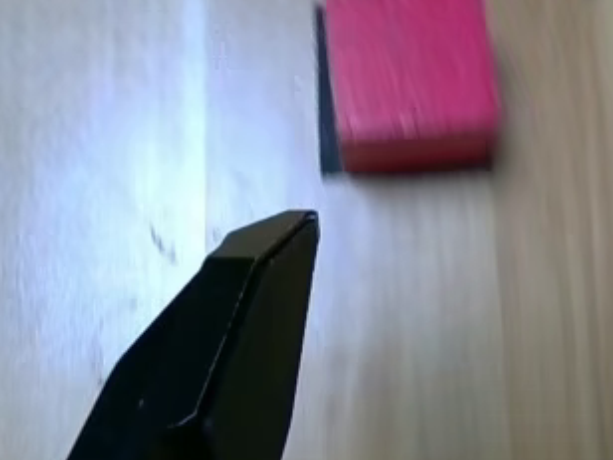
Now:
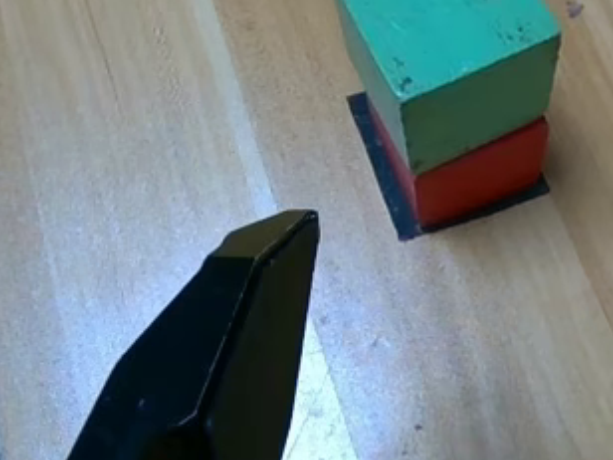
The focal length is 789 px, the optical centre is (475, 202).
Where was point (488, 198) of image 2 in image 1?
[424, 160]
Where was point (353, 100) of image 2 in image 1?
[318, 9]
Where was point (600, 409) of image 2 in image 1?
[462, 409]
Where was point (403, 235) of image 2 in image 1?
[325, 170]
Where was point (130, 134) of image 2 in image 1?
out of view
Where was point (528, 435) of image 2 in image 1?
[383, 413]
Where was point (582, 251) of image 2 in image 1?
[501, 245]
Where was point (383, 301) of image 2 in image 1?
hidden
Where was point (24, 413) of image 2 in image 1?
out of view
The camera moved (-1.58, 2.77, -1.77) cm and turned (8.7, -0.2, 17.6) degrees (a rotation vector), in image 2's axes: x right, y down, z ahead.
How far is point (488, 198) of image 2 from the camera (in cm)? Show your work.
In image 1: (424, 160)
Lens distortion: small
With the camera's turn undone = (424, 160) rotated by (-8.7, 0.2, -17.6) degrees = (434, 295)
Parallax in y = 295 - 198 = 97 px
Pixels from centre = 295 - 202 = 93 px
Depth = (focal length * move down - pixels from centre * move ahead) / parallax = (789 * 2.77 - 93 * (-1.77)) / 97 = (2185.53 - (-164.61)) / 97 = 2350.14 / 97 = 24.2 cm
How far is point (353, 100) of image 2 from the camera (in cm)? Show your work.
In image 1: (318, 9)
Lens distortion: small
With the camera's turn undone = (318, 9) rotated by (-8.7, 0.2, -17.6) degrees = (292, 185)
Parallax in y = 185 - 100 = 85 px
Pixels from centre = 185 - 202 = -17 px
Depth = (focal length * move down - pixels from centre * move ahead) / parallax = (789 * 2.77 - (-17) * (-1.77)) / 85 = (2185.53 - 30.09) / 85 = 2155.44 / 85 = 25.4 cm
